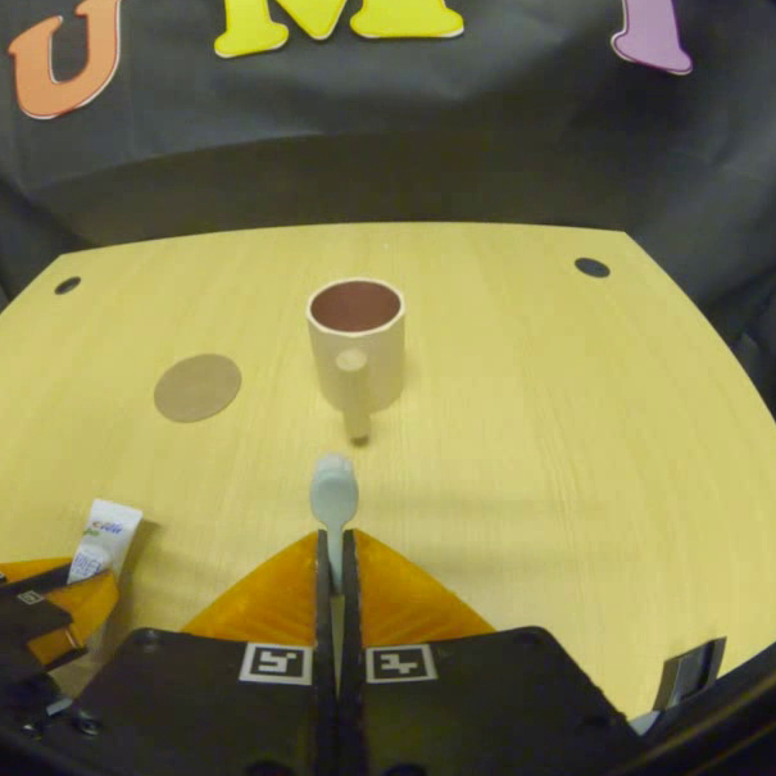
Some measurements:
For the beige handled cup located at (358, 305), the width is 7 centimeters.
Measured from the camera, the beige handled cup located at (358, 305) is 36 centimeters away.
